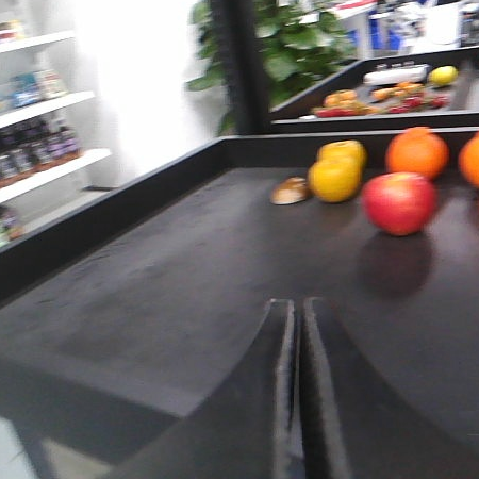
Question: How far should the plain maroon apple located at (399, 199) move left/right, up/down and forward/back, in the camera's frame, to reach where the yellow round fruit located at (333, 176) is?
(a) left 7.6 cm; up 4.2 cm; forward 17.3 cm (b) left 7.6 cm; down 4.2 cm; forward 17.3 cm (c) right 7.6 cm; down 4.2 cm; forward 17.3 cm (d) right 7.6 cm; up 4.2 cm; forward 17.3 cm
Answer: a

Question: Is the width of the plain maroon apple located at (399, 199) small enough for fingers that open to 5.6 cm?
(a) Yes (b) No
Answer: b

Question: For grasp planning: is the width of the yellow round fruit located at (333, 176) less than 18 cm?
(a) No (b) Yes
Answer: b

